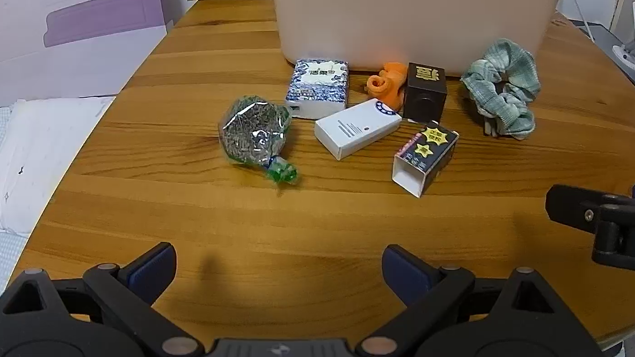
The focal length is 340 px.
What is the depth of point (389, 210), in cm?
20.7
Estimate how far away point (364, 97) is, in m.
0.29
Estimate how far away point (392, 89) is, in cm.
25.5
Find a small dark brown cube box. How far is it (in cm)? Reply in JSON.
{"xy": [424, 92], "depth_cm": 24.2}
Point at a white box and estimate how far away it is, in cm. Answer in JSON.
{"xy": [357, 127], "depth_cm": 24.0}
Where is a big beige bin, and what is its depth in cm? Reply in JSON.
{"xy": [407, 5], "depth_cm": 24.6}
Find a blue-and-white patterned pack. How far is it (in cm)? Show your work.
Position in the image: (318, 87)
Edges: (288, 88), (346, 91)
Size in pixels = √((346 - 288)² + (91 - 88)²) = 58 px
Real size ≈ 4.7 cm
Distance from the camera = focal length × real size / size in pixels = 340 × 4.7 / 58 = 27.6 cm
